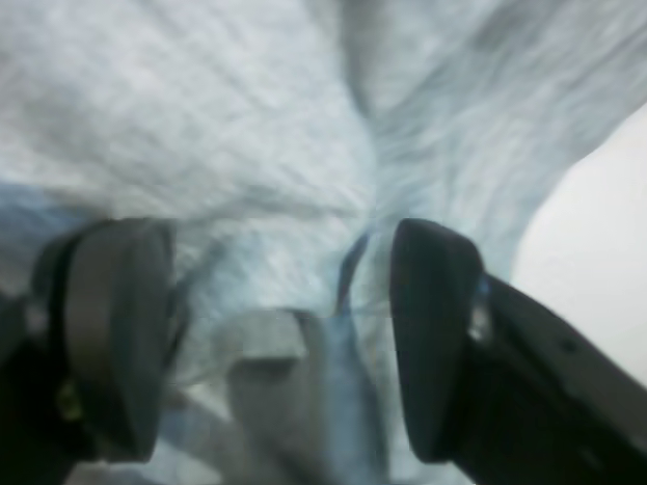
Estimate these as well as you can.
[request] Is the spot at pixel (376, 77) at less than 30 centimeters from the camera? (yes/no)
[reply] yes
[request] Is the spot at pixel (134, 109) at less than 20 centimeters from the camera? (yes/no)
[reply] yes
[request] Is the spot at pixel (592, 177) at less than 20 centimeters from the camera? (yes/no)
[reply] yes
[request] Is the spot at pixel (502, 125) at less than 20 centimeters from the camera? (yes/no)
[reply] yes
